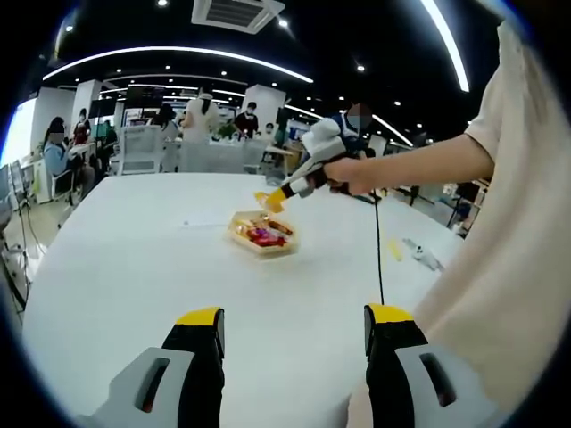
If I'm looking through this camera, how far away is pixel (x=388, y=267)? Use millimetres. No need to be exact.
530

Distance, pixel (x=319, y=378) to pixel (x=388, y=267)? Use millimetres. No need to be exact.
428

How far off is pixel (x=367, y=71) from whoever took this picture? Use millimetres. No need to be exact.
2803

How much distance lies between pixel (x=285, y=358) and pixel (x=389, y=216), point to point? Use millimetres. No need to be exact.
1076

